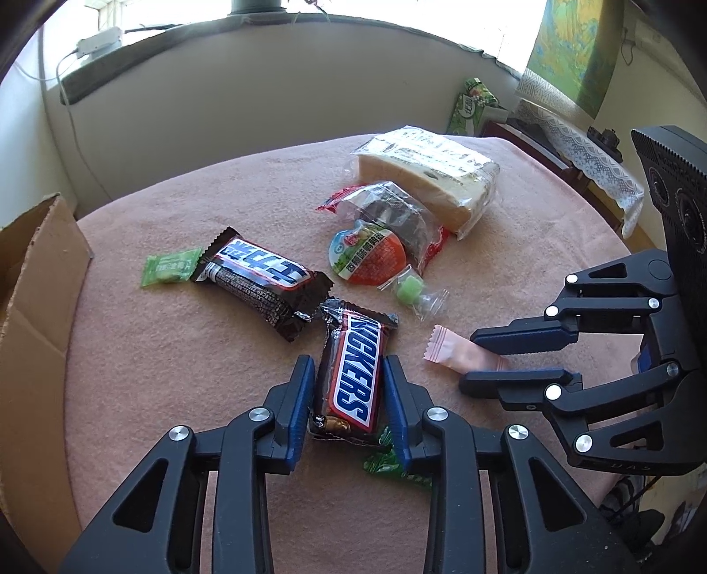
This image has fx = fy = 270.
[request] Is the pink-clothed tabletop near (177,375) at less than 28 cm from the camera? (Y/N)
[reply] Y
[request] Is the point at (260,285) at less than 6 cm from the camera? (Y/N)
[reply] N
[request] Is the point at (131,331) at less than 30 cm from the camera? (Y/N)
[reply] Y
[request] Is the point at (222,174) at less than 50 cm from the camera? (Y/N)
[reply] Y
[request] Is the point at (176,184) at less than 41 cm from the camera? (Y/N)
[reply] Y
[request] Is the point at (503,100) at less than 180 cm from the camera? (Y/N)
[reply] Y
